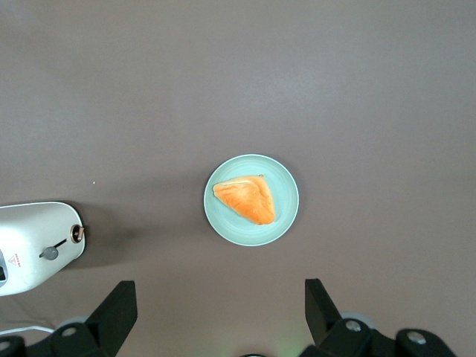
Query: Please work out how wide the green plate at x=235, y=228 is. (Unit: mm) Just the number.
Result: 200
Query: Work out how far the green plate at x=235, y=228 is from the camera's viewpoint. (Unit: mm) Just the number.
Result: 629
